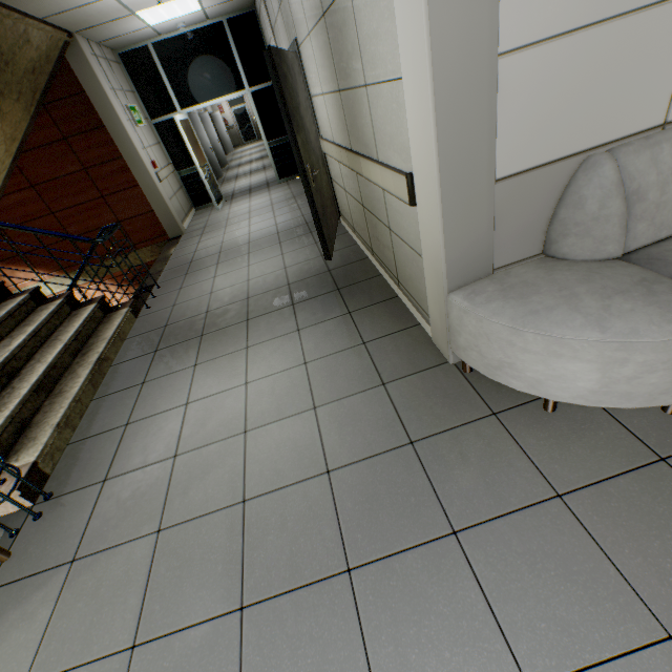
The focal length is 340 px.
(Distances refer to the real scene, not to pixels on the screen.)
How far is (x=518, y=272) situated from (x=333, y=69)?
7.71ft

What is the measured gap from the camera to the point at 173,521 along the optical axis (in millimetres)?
1906

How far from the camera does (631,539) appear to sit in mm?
1330

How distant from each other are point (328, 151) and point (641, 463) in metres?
4.03

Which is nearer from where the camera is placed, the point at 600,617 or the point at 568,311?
the point at 600,617

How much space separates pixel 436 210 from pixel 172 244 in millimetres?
6389

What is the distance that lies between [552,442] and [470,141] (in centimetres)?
152

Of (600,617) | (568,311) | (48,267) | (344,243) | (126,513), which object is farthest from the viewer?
(48,267)

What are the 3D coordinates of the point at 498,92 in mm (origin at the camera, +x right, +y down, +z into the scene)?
(710, -1063, 1470)

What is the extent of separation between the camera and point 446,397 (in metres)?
2.09

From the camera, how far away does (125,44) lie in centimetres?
661

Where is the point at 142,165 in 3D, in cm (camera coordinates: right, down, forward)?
(-363, -320, 630)

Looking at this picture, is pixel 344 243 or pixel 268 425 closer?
pixel 268 425

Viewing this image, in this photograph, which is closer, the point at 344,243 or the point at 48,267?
the point at 344,243

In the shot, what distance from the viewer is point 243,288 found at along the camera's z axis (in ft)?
13.7

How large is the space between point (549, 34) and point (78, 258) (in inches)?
330

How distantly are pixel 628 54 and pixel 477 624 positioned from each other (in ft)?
8.07

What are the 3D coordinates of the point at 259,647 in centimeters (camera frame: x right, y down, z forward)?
(-31, 126, 136)

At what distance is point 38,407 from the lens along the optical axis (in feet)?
9.40

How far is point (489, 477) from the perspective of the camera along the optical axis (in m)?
1.65

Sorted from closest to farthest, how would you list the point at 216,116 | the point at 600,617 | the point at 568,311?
the point at 600,617 < the point at 568,311 < the point at 216,116

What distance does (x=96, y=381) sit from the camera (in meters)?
3.22

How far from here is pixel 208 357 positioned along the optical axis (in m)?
3.14
